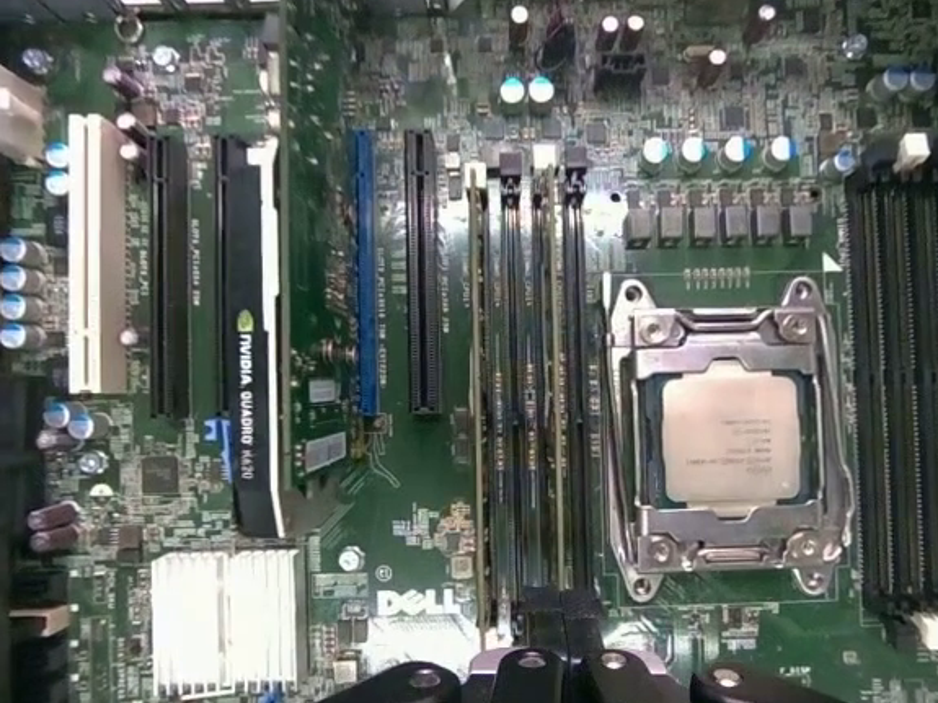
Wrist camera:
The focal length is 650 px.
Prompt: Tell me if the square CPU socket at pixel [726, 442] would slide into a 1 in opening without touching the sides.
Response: No.

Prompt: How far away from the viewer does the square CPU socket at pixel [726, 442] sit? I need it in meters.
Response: Approx. 0.203 m.

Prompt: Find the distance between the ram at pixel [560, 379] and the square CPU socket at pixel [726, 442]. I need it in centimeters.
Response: Approx. 5.6 cm.

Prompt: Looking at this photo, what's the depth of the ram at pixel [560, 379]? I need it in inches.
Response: Approx. 8.2 in.

